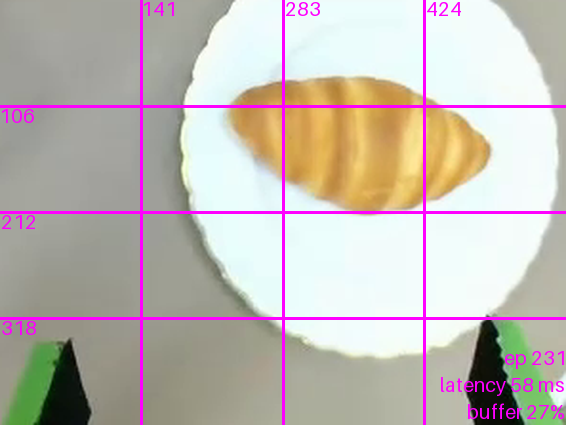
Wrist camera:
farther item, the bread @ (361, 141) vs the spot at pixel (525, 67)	the spot at pixel (525, 67)
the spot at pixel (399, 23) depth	37.6 centimetres
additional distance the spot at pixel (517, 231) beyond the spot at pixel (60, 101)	6.0 centimetres
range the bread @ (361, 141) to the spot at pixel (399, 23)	8.6 centimetres
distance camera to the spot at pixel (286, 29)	35.6 centimetres
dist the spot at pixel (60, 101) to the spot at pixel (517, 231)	26.8 centimetres
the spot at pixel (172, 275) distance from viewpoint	35.3 centimetres
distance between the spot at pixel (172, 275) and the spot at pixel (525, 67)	23.8 centimetres
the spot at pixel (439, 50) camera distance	38.3 centimetres
